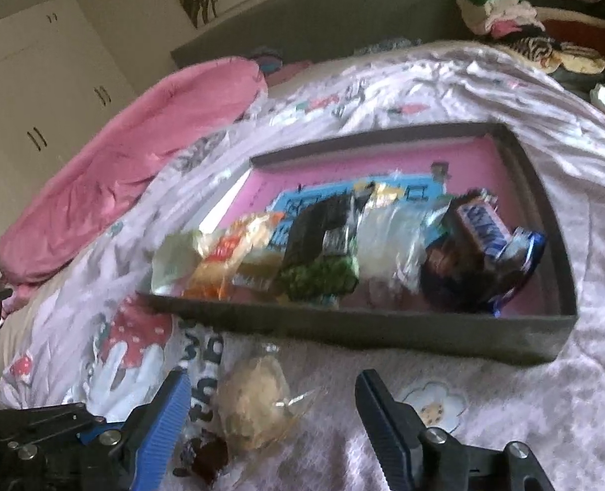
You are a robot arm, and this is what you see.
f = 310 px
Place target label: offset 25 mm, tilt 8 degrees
ok so the spot at (129, 162) and pixel (113, 71), which one is further away from the camera in this shot
Reply in plain English.
The farther one is pixel (113, 71).
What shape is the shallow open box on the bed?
It is rectangular.
Along the viewing direction, how far away is the spot at (254, 406), in meters? Round it. Reply in plain English.
Depth: 0.13 meters.
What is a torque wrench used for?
It is used to tighten a bolt or nut to a set amount of torque.
I'd like the distance from the camera to pixel (223, 56). [meters] Round it. Reply in plain English.
Depth: 1.99 meters.
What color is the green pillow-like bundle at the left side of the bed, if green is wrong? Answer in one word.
Pink
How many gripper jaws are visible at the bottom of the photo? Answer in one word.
Two
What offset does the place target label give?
25 mm
